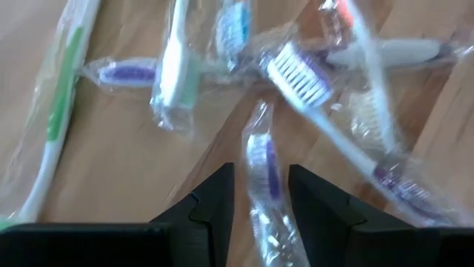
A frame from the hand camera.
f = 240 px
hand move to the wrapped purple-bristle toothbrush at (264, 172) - Right 2 millimetres, then up 1 millimetre, then forward 3 millimetres
